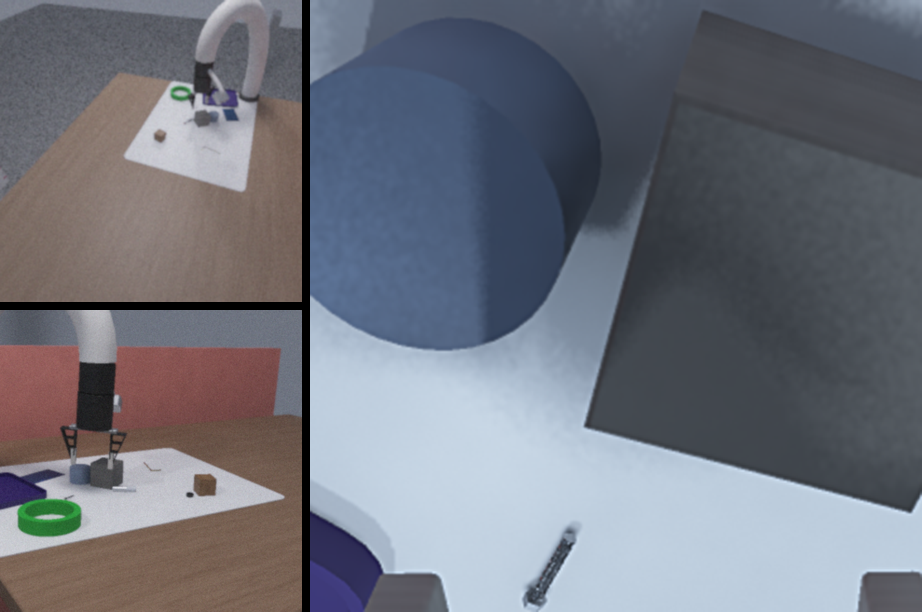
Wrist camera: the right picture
vertical error from the tool axis to the cap located at x=433, y=183, wrist view - 5.7cm up
the cap located at x=433, y=183 side relative to gripper (left/right) - left
lateral move to align with the bolt located at x=548, y=576 - 2.9cm to the left
the cap located at x=433, y=183 approach depth from fingertips - 2.1cm
tool tip to the bolt located at x=548, y=576 along axis - 4.7cm
